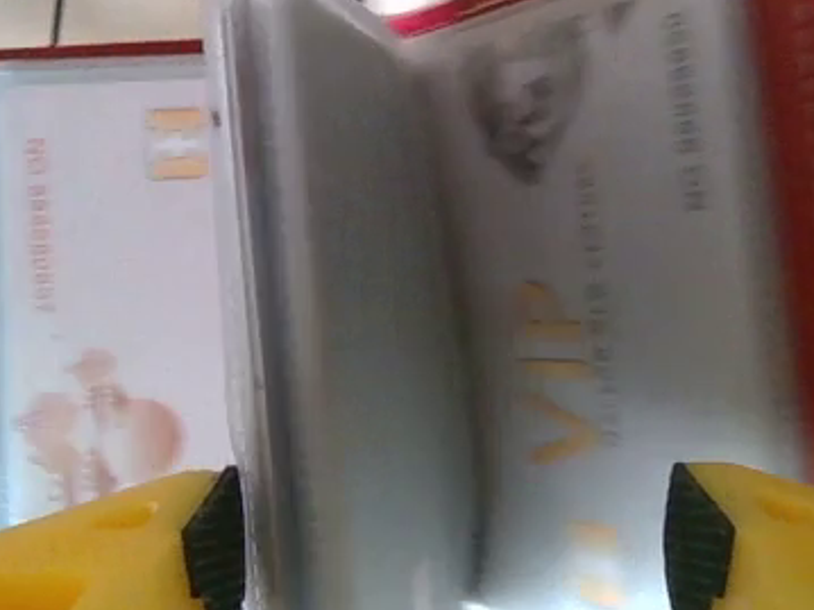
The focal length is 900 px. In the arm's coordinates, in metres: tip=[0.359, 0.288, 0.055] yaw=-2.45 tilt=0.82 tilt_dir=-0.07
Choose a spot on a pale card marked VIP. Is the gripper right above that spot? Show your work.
Pale card marked VIP: pixel (617, 266)
Spot straight below the gripper: (616, 449)
Error right in the image ~ 0.002 m
Error up in the image ~ 0.024 m
Image right, in the arm's axes = (cos(yaw), sin(yaw)) = (cos(-2.45), sin(-2.45)) = (-0.770, -0.638)
Image up, in the arm's axes = (-sin(yaw), cos(yaw)) = (0.638, -0.770)
Move = error right * image right + error up * image up = 0.002 * (-0.770, -0.638) + 0.024 * (0.638, -0.770) = (0.014, -0.020) m
New position = tip + move = (0.359, 0.288) + (0.014, -0.020) = (0.373, 0.268) m
Distance to move = sqrt(0.014**2 + (-0.020)**2) = 0.024 m
Lined up (within 0.02 m)? 0.024 >= 0.02, so no
